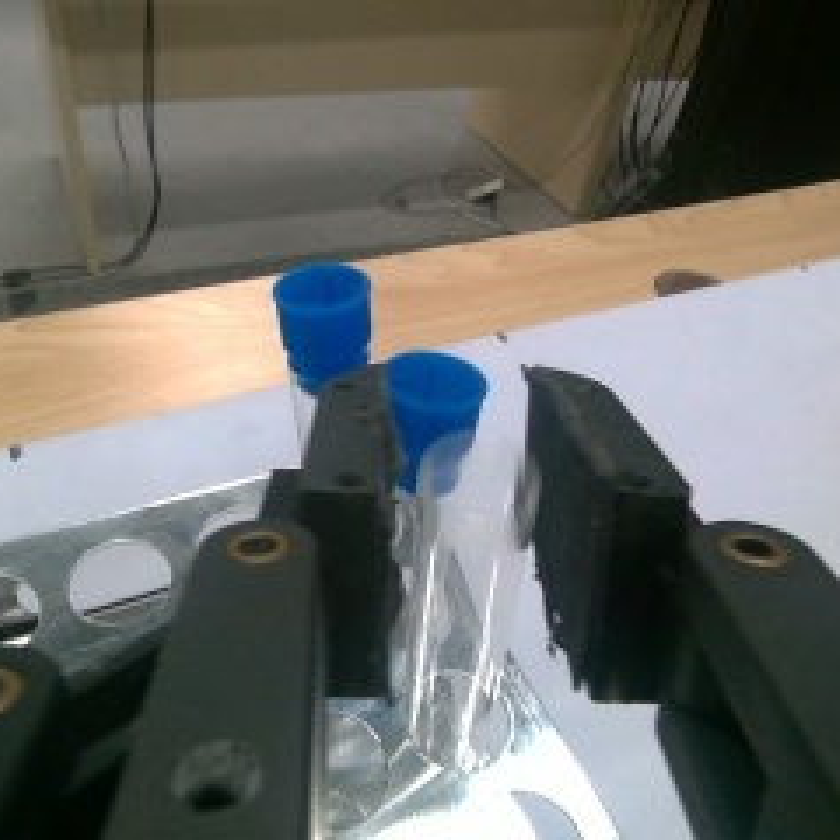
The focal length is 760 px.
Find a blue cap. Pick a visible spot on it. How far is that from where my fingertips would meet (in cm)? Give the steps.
Where the fingertips would meet: pixel (448, 433), depth ≈ 11.2 cm
Blue cap: pixel (323, 292), depth ≈ 11.4 cm
Ahead = object depth - fingertip depth = 11.4 - 11.2 = 0.2 cm
Right of the fingertips ≈ -1.8 cm
Down from the fingertips ≈ -2.1 cm
Total distance = sqrt(ahead^2 + right^2 + down^2) = sqrt(0.2^2 + (-1.8)^2 + (-2.1)^2) = 2.8 cm
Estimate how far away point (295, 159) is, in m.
1.972
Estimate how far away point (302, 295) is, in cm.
11.5
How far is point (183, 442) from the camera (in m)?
0.269
